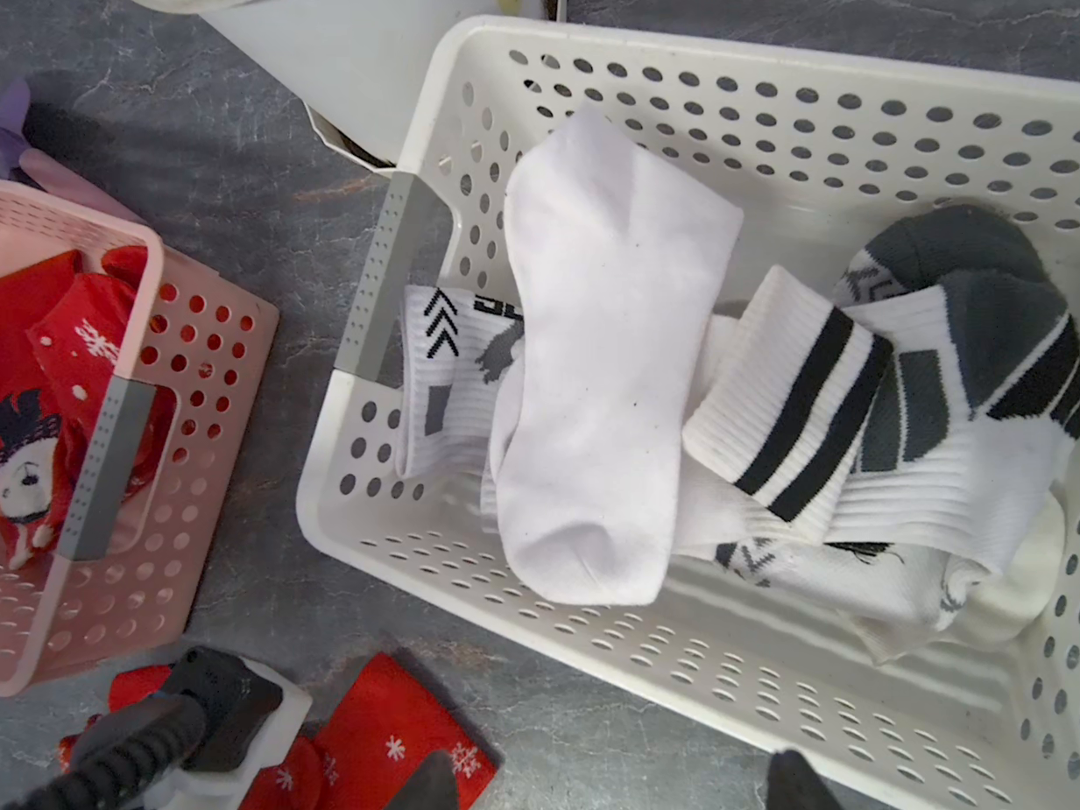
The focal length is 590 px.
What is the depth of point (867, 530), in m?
0.210
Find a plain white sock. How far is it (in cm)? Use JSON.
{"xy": [617, 230], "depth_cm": 22.2}
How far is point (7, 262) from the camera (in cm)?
40.3
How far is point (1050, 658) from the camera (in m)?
0.211
